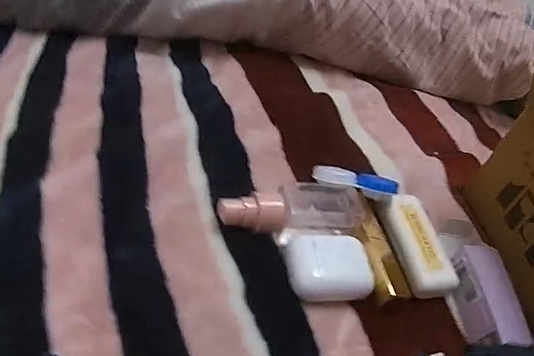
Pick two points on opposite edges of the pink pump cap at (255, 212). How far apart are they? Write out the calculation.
True span ≈ 4.2 cm
Edge pixels: (216, 207), (286, 216)
Apparent span = √((286 - 216)² + (216 - 207)²) = 71 px
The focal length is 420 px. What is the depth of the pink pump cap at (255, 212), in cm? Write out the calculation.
Distance from the camera = focal length · true span / apparent span = 420 · 4.2 / 71 = 24.8 cm
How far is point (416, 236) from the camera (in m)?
0.267
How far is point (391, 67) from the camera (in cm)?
43.6
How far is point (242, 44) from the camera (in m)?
0.426
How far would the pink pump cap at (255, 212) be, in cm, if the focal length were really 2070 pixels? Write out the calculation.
Distance from the camera = focal length · true span / apparent span = 2070 · 4.2 / 71 = 122.5 cm
